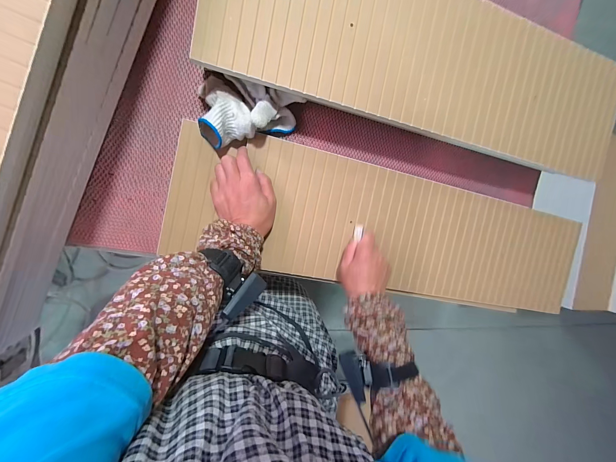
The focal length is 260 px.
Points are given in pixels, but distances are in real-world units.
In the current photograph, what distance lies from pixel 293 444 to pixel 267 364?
0.405ft

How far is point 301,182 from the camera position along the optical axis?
1.470ft

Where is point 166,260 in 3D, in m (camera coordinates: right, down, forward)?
(-0.163, 0.034, 0.298)

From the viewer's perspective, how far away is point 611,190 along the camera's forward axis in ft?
3.330

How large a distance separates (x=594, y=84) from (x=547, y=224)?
0.860 ft

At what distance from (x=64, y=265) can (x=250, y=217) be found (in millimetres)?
1051

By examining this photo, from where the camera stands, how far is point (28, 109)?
0.247 m

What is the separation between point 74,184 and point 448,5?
61.6cm

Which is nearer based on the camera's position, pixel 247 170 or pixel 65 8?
pixel 65 8

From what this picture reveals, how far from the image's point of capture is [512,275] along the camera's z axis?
0.555m

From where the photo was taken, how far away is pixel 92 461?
158 millimetres

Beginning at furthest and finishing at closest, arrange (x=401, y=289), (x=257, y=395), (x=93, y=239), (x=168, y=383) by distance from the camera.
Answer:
1. (x=401, y=289)
2. (x=93, y=239)
3. (x=257, y=395)
4. (x=168, y=383)

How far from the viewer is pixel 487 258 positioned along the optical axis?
1.782 feet

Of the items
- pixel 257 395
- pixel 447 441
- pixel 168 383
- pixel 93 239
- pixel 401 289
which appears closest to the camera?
pixel 168 383

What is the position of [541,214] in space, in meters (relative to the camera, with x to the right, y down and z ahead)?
(0.493, -0.035, 0.548)

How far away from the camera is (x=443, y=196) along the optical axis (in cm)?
50.8

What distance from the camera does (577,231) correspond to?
565 mm

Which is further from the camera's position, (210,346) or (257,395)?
(210,346)

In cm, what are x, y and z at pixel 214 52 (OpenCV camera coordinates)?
(-12.3, -23.5, 34.2)

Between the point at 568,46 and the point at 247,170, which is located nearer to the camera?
the point at 247,170

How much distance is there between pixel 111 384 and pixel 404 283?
0.462m

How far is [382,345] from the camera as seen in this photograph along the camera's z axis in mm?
374

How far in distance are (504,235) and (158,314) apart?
24.95 inches
